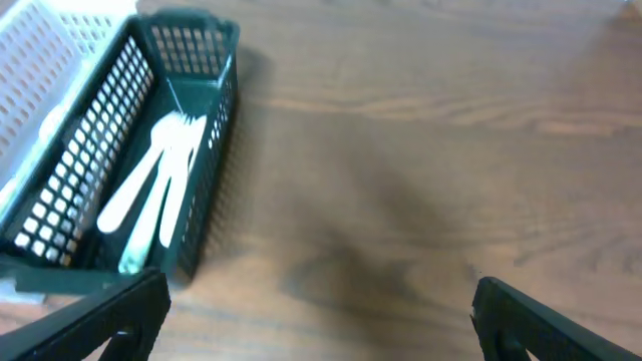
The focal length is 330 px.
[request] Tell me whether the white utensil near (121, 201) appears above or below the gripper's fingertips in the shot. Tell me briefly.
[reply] The white utensil near (121, 201) appears above the gripper's fingertips in the shot.
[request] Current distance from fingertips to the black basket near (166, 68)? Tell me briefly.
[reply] The black basket sits 405mm from the gripper's fingertips.
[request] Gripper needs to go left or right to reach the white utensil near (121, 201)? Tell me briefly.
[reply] The white utensil near (121, 201) lies to the gripper's left.
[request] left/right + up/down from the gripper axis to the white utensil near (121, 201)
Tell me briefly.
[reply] Move 196mm left and 82mm down.
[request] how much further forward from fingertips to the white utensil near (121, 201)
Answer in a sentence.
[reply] Along the tool axis, the white utensil near (121, 201) sits beyond the tool tip by 209mm.
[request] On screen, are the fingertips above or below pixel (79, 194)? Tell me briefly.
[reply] The fingertips appear below pixel (79, 194) in the photo.
